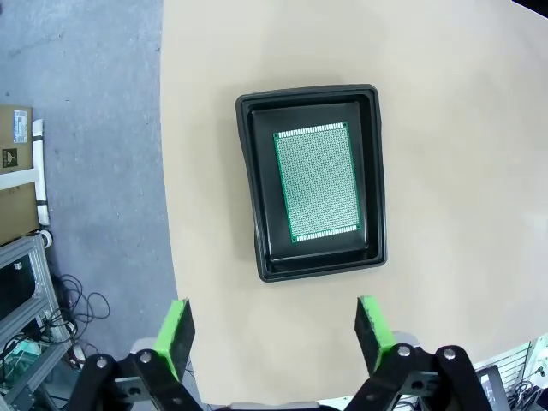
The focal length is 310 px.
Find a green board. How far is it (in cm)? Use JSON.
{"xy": [314, 154], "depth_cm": 31.9}
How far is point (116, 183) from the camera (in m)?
1.175
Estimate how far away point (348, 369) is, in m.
0.385
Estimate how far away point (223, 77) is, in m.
0.300
